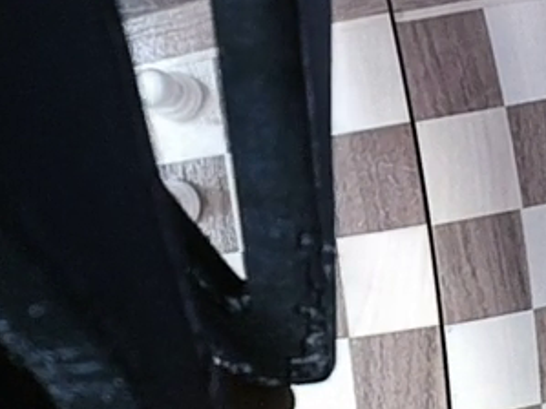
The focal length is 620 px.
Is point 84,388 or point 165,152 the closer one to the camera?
point 84,388

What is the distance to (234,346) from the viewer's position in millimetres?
85

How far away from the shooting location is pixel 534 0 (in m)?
0.173

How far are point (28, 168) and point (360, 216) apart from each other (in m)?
0.159

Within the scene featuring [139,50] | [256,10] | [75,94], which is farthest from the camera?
[139,50]

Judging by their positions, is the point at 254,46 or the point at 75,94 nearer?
the point at 75,94

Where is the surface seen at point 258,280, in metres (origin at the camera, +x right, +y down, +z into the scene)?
(-0.002, 0.009, 0.077)

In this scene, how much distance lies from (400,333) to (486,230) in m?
0.040

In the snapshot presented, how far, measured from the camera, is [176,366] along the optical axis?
0.043 m

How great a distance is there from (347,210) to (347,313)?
3.1cm

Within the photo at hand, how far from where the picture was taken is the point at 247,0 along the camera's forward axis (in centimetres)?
6.3

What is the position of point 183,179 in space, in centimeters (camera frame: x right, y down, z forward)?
(-2.8, -0.8, 19.3)

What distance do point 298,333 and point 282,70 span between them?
3.4 centimetres

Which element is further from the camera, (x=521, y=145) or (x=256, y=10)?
(x=521, y=145)

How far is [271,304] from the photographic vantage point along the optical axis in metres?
0.079

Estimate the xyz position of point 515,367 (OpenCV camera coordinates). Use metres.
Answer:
(0.074, 0.051, 0.176)

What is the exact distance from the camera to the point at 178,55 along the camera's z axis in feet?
0.633

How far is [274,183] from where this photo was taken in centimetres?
7.1

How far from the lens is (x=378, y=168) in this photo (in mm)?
183

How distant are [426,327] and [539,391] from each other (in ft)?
0.140

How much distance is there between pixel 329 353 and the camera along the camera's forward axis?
0.080m

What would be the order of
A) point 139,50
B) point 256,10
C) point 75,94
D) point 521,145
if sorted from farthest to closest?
1. point 139,50
2. point 521,145
3. point 256,10
4. point 75,94

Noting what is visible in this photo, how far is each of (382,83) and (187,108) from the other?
0.061 m
